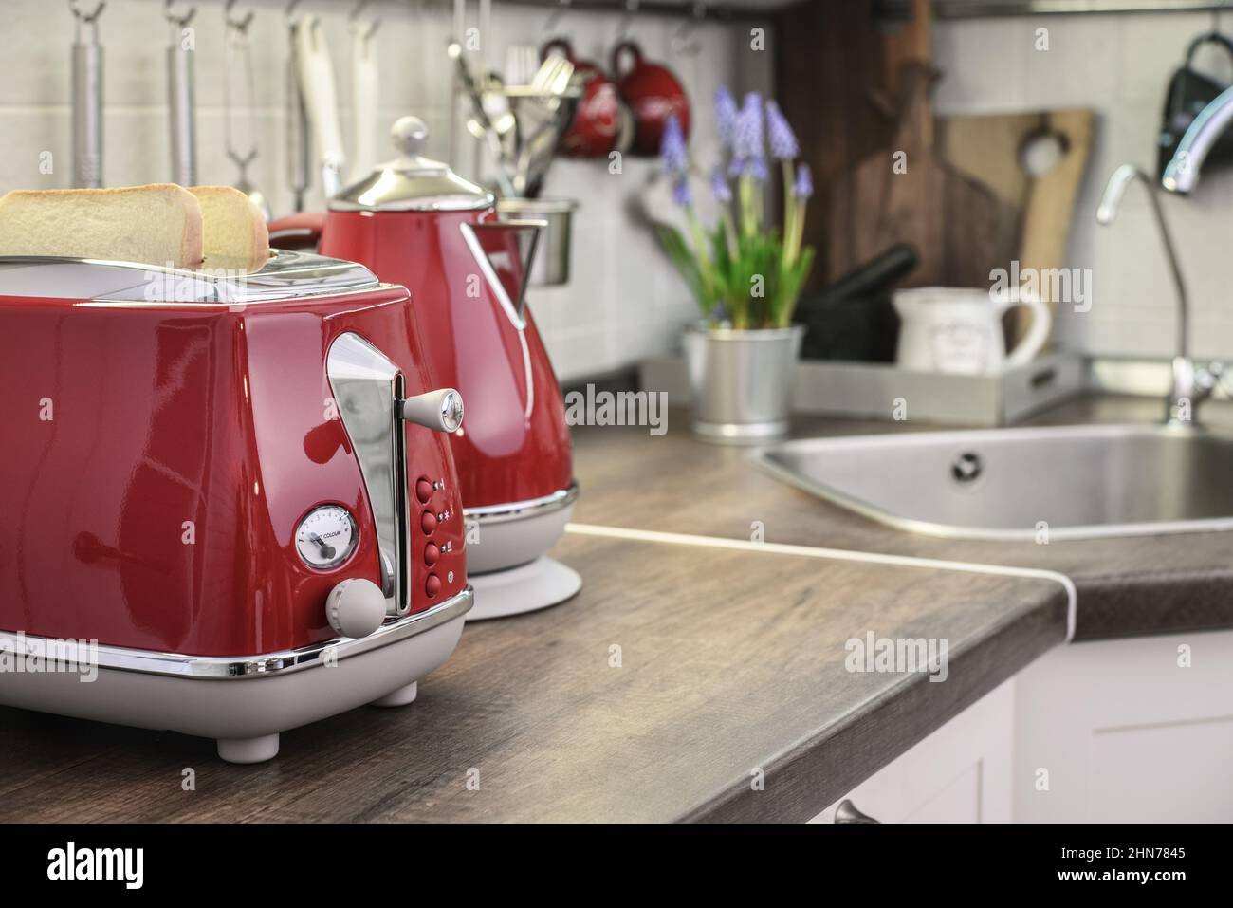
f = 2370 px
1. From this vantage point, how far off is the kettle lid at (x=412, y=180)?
54.2 inches, roughly.
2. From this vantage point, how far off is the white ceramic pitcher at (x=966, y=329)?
79.3 inches, roughly.
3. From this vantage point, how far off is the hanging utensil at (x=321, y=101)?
66.0 inches, roughly.
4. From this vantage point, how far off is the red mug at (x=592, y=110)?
77.3 inches, roughly.
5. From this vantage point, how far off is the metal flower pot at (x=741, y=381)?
75.4 inches, roughly.
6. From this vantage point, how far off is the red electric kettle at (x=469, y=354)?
54.1 inches, roughly.
